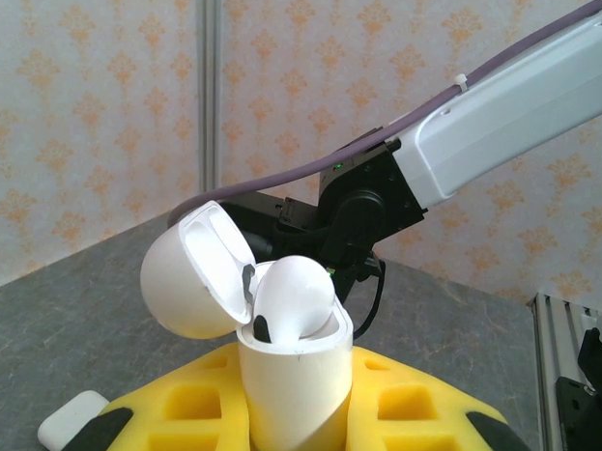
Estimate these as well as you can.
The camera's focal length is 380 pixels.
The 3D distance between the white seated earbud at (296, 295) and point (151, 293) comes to 1.0 inches.
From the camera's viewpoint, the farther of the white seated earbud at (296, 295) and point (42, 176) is point (42, 176).
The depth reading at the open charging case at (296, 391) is 2.4 inches.
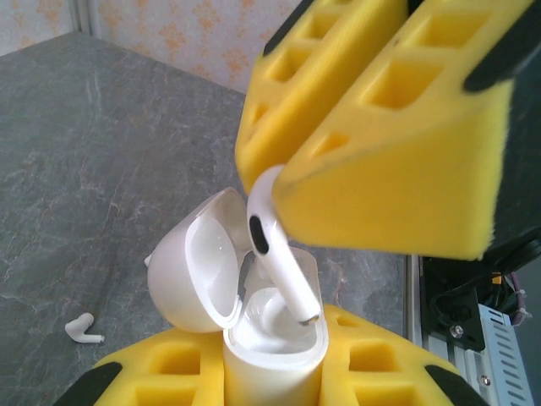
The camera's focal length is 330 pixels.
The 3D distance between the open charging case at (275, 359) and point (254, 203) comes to 1.1 inches.
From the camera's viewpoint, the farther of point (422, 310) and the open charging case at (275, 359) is point (422, 310).
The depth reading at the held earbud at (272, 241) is 2.5 inches.
